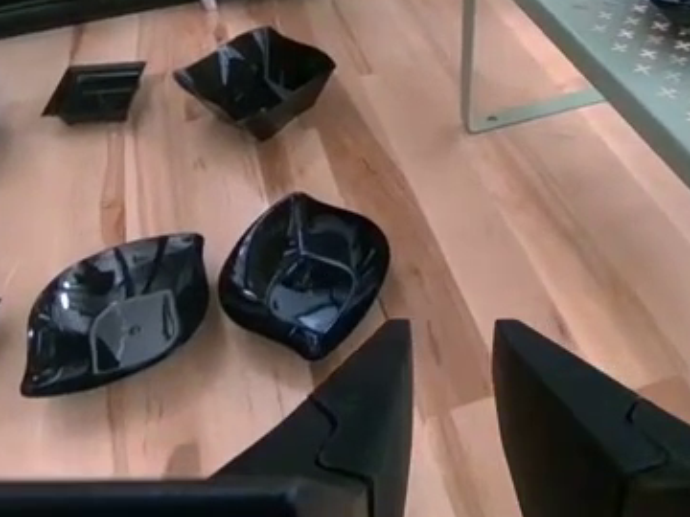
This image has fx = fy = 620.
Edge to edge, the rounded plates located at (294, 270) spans 82mm.
